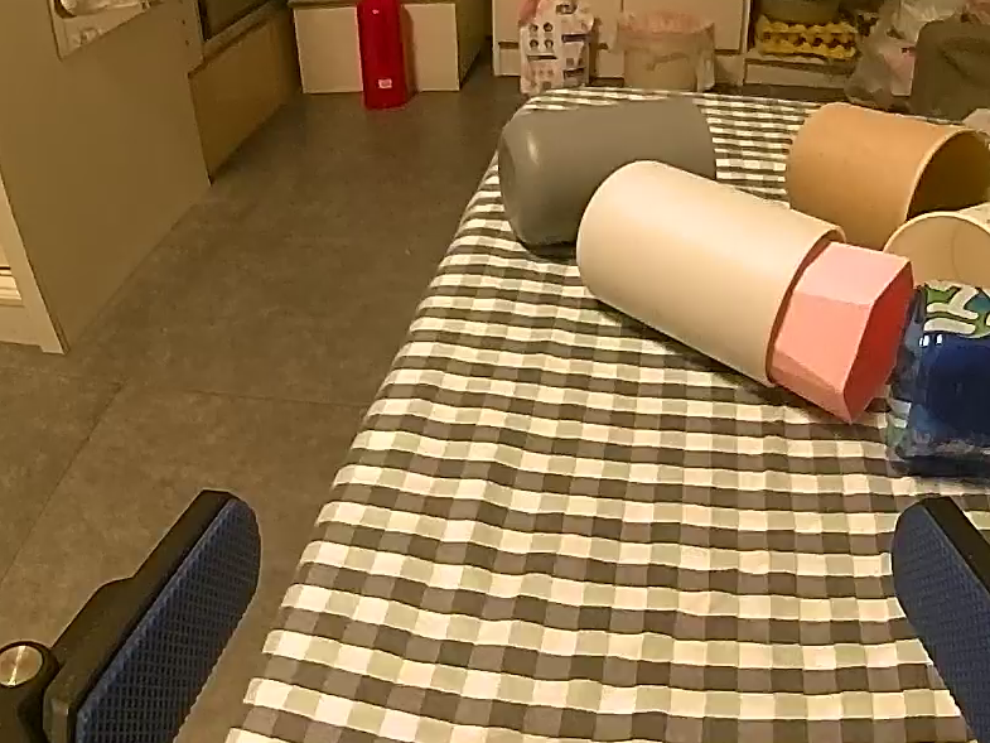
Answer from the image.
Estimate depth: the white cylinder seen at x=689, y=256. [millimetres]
301 millimetres
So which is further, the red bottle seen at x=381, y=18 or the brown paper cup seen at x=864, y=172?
the red bottle
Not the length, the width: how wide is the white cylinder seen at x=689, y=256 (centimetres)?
6.5 centimetres
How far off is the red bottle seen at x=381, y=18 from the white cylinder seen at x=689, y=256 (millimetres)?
1747 millimetres
